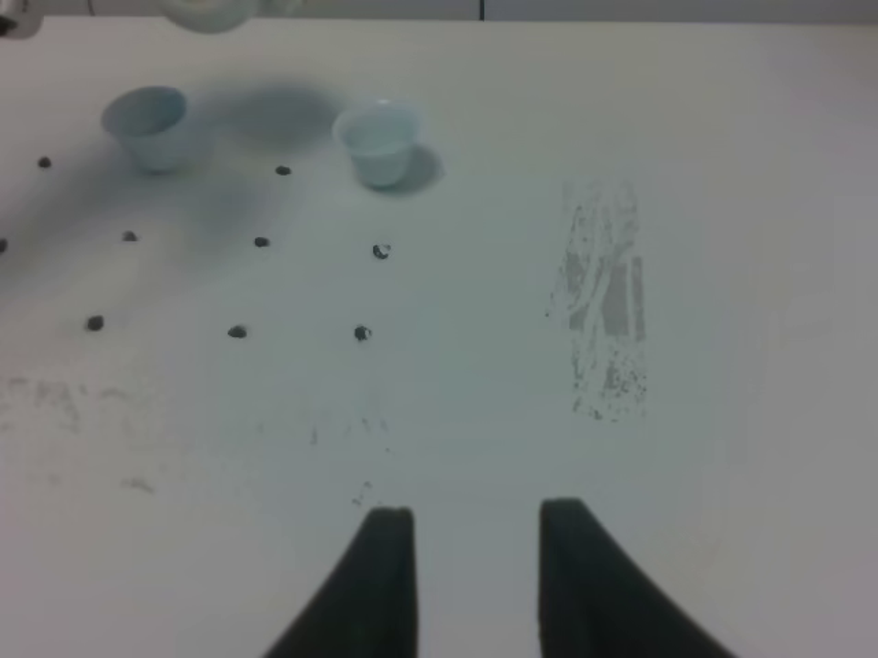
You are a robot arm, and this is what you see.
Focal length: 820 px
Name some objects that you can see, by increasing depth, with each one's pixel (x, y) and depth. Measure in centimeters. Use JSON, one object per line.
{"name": "white cup", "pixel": [380, 137], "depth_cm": 55.6}
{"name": "white cup", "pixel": [150, 124], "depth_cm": 57.5}

